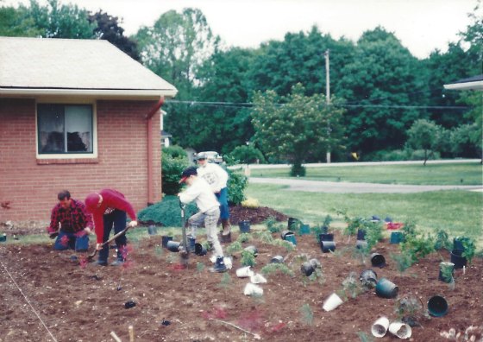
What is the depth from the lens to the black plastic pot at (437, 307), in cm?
575.8
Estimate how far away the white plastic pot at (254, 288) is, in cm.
673.8
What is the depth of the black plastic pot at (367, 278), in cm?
683.6
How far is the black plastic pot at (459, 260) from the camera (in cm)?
772.3
